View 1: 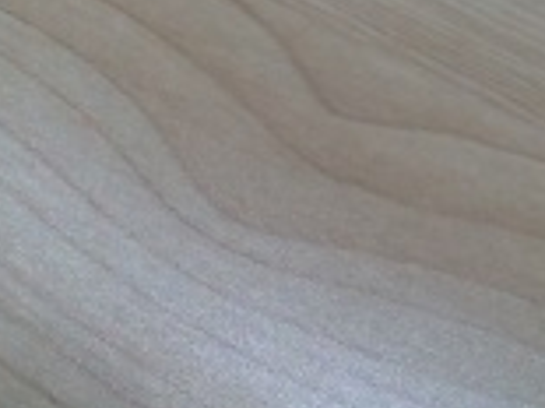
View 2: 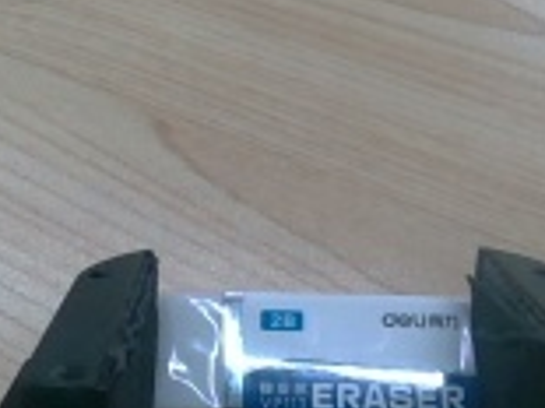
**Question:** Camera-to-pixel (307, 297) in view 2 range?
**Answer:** 9.1 cm.

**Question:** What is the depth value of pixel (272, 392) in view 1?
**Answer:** 9.9 cm.

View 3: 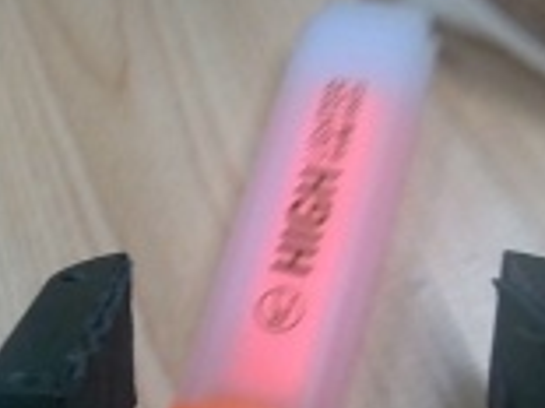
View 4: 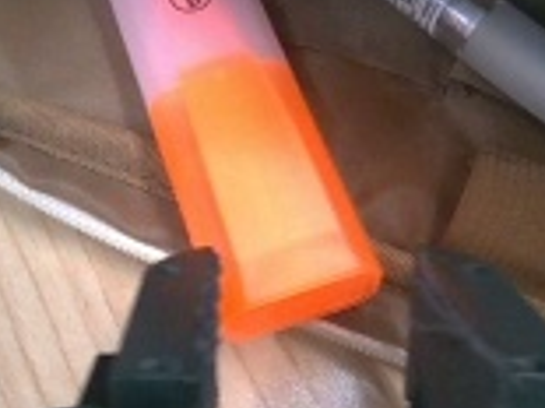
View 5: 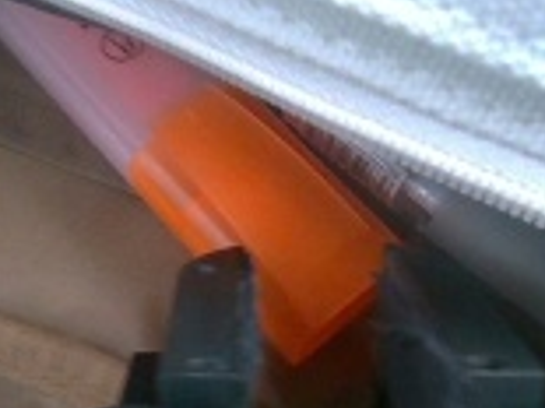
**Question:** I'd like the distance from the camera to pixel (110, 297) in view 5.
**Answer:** 12.3 cm.

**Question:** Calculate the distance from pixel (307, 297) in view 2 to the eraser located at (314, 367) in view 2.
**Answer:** 0.9 cm.

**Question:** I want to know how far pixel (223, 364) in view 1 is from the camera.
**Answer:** 10.0 cm.

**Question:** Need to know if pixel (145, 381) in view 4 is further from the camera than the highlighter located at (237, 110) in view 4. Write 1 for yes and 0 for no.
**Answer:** 0

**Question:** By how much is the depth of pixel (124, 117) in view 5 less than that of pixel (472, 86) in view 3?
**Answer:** 2.7 cm.

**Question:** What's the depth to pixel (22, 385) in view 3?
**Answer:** 6.8 cm.

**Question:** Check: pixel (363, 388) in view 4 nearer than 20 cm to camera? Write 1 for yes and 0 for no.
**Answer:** 1

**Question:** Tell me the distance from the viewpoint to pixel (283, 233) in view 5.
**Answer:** 10.8 cm.

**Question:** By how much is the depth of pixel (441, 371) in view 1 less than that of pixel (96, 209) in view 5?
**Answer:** 2.7 cm.

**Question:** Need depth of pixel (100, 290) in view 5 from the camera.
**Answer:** 12.7 cm.

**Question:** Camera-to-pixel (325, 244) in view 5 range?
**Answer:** 10.7 cm.

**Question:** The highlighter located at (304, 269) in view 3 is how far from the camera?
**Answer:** 11.8 cm.

